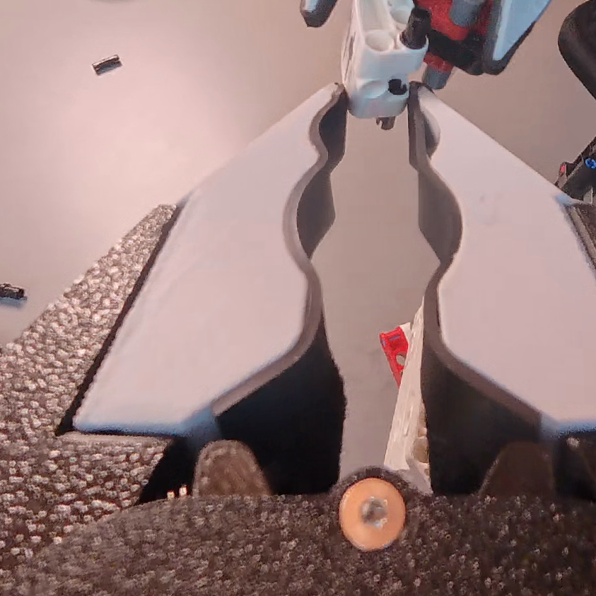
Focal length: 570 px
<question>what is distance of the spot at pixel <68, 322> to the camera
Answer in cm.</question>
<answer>8.4 cm.</answer>
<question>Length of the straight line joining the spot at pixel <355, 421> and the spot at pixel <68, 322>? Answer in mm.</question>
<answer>roughly 163 mm</answer>
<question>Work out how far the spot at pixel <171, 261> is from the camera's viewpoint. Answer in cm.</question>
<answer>Looks like 9.0 cm.</answer>
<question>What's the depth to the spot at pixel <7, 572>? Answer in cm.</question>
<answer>Somewhere near 6.4 cm.</answer>
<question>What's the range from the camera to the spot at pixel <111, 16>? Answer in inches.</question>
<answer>15.0 in or so.</answer>
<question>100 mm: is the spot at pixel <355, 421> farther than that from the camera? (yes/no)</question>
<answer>yes</answer>
